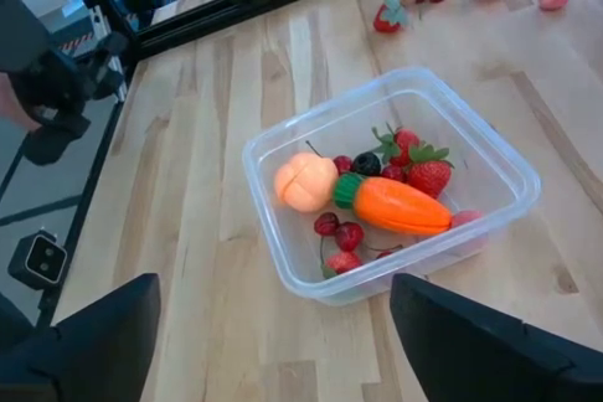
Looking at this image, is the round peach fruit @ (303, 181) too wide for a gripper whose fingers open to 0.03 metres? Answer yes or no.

yes

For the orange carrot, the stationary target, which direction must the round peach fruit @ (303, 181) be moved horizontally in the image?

right

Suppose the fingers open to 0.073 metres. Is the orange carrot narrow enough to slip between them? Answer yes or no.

yes

